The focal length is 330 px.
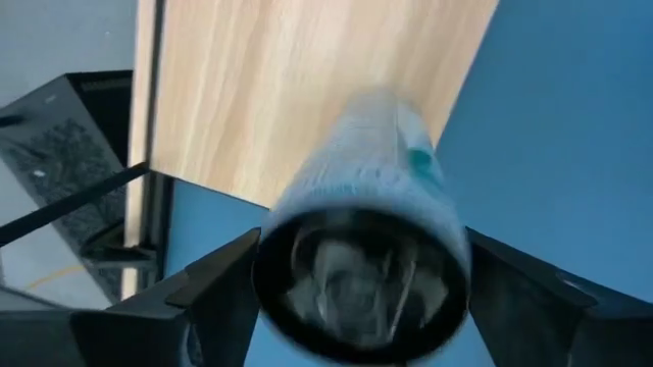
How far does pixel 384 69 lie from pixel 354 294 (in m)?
0.145

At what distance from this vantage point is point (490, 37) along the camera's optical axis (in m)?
0.229

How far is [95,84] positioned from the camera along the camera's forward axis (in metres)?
0.593

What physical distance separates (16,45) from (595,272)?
157.9cm

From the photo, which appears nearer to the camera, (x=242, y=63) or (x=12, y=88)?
(x=242, y=63)

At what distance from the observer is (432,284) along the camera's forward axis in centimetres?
9.8

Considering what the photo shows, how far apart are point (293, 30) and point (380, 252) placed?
155 millimetres

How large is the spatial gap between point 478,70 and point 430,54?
6.8 cm

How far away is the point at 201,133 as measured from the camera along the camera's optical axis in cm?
22.9

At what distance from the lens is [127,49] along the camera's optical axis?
102.7cm

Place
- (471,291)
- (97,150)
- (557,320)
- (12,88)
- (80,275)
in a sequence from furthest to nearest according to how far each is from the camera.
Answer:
(80,275) → (12,88) → (97,150) → (471,291) → (557,320)

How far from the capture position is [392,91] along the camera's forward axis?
0.202 meters

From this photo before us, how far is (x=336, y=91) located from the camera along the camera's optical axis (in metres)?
0.207

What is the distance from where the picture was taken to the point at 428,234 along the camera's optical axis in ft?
0.308

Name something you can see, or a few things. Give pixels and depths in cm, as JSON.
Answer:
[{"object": "slim white can", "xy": [362, 256], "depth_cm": 9.8}]

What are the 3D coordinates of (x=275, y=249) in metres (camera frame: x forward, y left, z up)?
(0.104, 0.017, -0.020)

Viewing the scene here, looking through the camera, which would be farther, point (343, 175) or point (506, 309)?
point (343, 175)

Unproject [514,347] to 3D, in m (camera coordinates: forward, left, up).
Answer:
(0.076, -0.043, -0.037)
